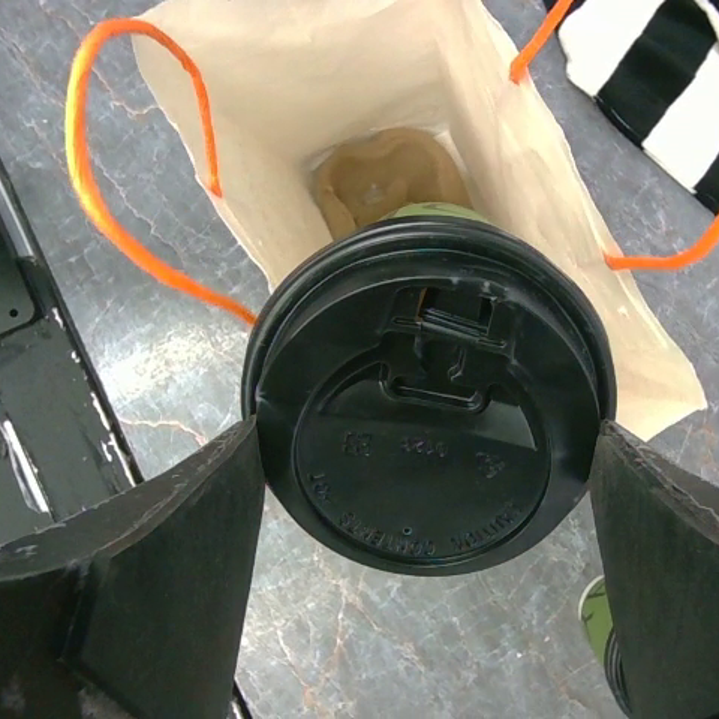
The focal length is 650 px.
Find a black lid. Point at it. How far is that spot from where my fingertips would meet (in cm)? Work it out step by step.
Where the fingertips would meet: pixel (428, 434), depth ≈ 15.0 cm
Black lid: pixel (427, 388), depth ≈ 14.0 cm
Ahead = object depth − fingertip depth = 14.0 − 15.0 = -1.0 cm
Right of the fingertips ≈ 0.0 cm
Down from the fingertips ≈ -1.1 cm
Distance = √(ahead² + right² + down²) = √((-1.0)² + 0.0² + (-1.1)²) = 1.5 cm
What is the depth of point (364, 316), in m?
0.131
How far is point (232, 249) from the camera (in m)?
0.496
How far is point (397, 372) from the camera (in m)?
0.137
